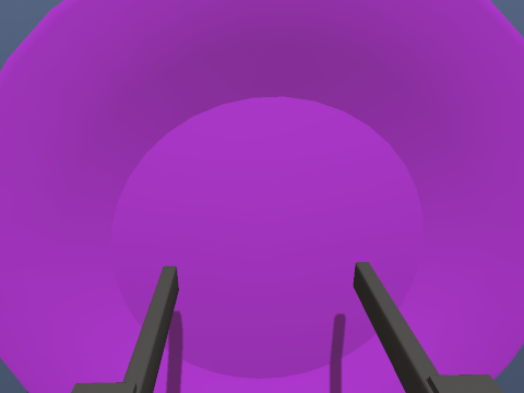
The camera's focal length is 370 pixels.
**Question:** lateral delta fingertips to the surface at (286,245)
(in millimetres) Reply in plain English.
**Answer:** The lateral move that lines the hand up with the surface at (286,245) is 11 millimetres right.

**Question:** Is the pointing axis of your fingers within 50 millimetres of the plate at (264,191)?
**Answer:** yes

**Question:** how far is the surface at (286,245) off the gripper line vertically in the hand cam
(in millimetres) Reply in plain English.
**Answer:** Aligning the fingers with the surface at (286,245), as seen in the wrist camera, takes a vertical move of 4 millimetres up.

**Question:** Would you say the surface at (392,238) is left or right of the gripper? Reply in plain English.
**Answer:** Measured against the claw, the surface at (392,238) lies right.

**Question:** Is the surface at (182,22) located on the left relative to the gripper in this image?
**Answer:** yes

